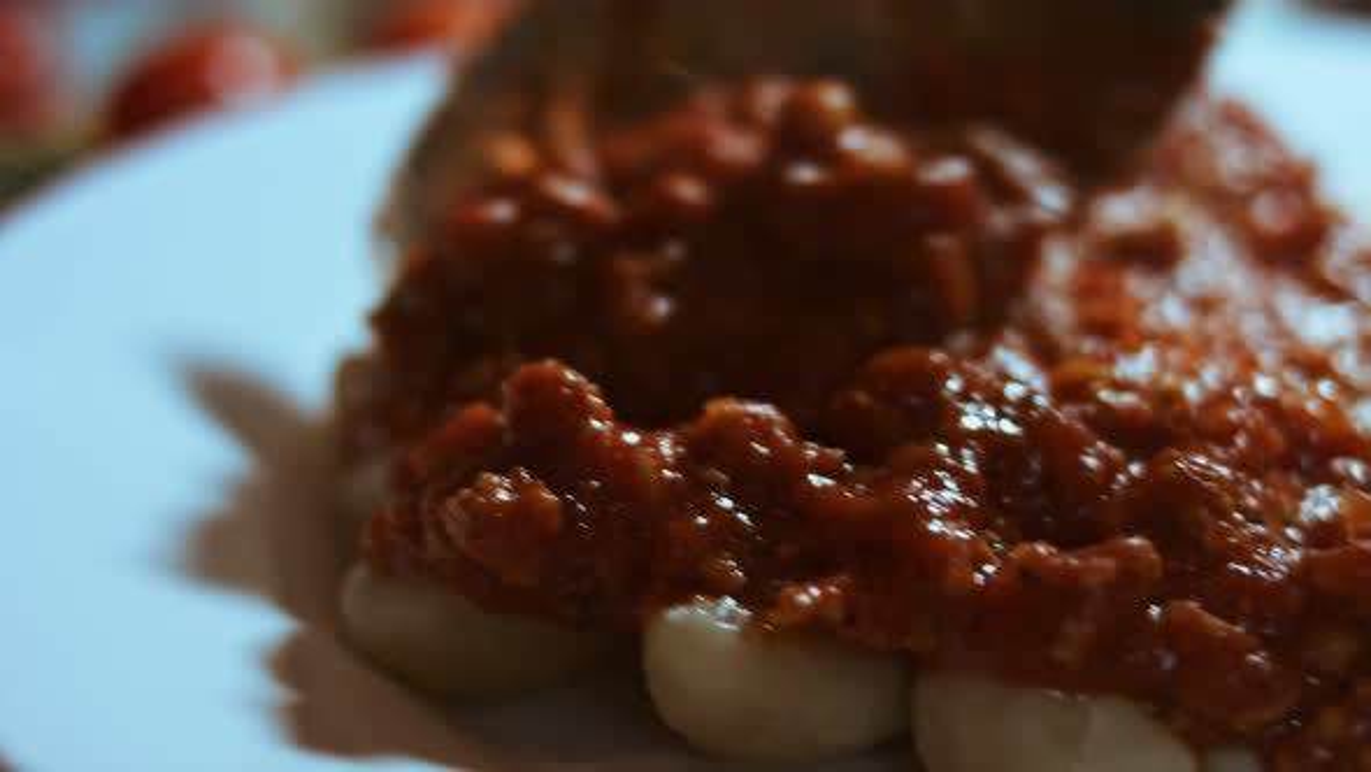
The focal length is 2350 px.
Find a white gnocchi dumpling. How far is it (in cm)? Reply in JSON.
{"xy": [767, 687], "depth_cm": 24.4}
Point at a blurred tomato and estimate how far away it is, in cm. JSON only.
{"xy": [198, 77], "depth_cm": 42.7}
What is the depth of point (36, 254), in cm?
31.4
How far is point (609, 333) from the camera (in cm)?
27.3
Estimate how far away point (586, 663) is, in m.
0.262
